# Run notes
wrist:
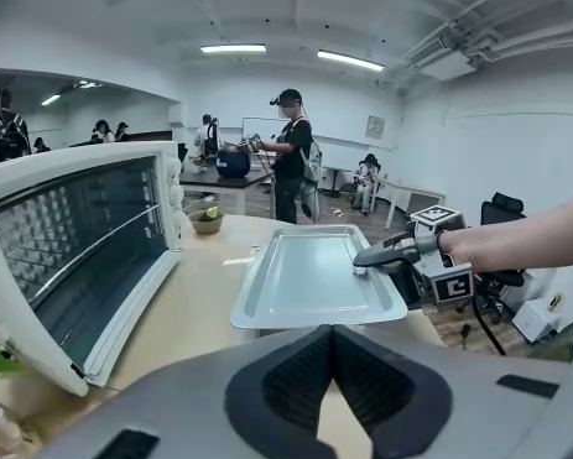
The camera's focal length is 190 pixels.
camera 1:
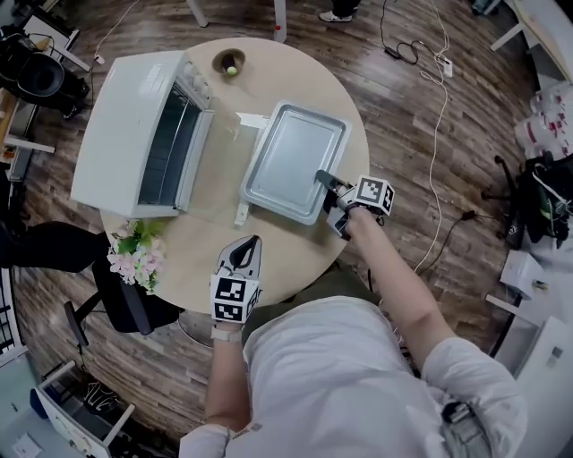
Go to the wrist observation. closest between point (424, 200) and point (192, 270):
point (192, 270)
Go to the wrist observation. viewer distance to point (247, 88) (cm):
411.9
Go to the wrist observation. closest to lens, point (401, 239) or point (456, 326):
point (401, 239)
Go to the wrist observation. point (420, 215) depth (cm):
25.3
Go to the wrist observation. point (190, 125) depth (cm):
459.5
